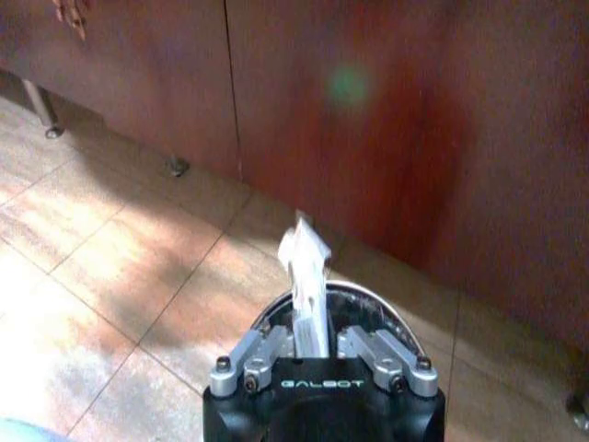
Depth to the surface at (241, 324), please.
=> Roughly 64.2 cm from the viewpoint.
